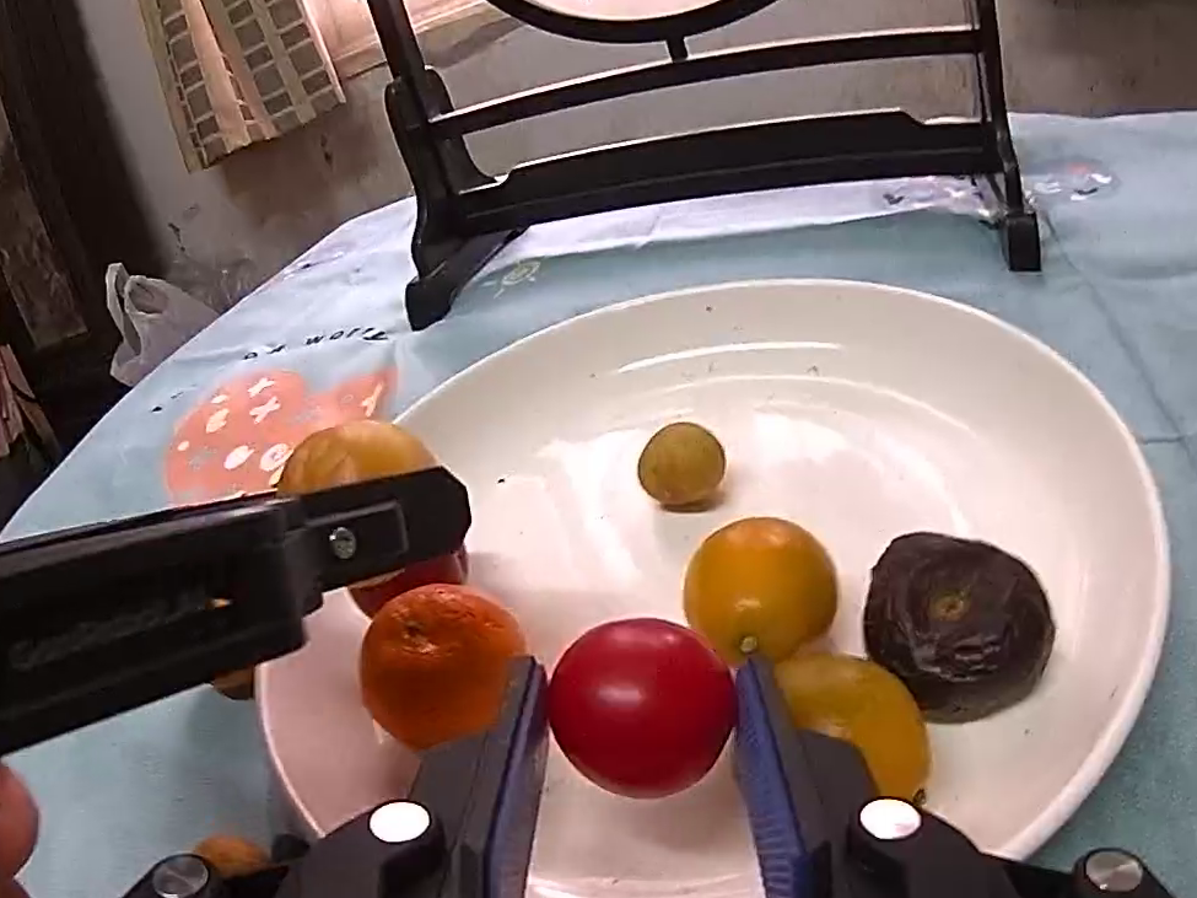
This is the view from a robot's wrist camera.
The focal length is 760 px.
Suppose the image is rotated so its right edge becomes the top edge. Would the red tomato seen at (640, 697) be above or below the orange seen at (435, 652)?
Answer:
above
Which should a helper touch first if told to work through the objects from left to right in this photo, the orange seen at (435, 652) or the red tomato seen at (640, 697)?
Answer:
the orange
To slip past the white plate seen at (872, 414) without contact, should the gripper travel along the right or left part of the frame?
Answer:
left
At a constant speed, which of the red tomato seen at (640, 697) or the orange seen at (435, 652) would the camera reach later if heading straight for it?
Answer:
the orange
